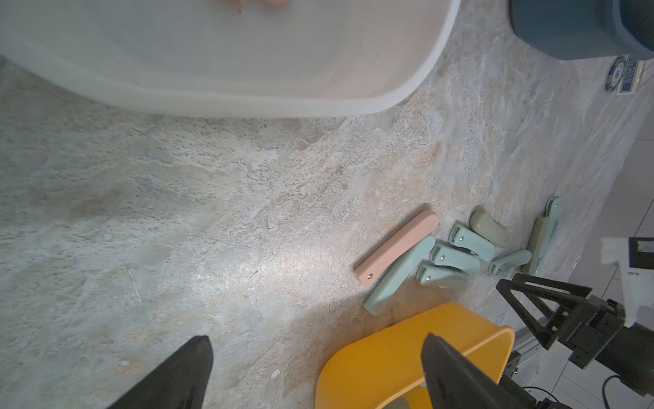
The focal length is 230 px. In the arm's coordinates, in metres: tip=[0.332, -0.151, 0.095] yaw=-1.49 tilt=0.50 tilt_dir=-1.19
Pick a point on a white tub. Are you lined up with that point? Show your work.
White tub: at (178, 57)
Spot straight below the gripper: (266, 255)
Offset right in the image ≈ -0.034 m
Offset up in the image ≈ 0.109 m
Image right, in the arm's axes = (cos(yaw), sin(yaw)) = (cos(-1.49), sin(-1.49)) = (0.081, -0.997)
Image up, in the arm's axes = (-sin(yaw), cos(yaw)) = (0.997, 0.081)
Move = offset right * image right + offset up * image up = -0.034 * (0.081, -0.997) + 0.109 * (0.997, 0.081) = (0.106, 0.043) m
New position = tip + move = (0.332, -0.151) + (0.106, 0.043) = (0.438, -0.108) m
Length of the move = sqrt(0.106^2 + 0.043^2) = 0.114 m
Lined up (within 0.02 m)? 0.114 >= 0.02, so no
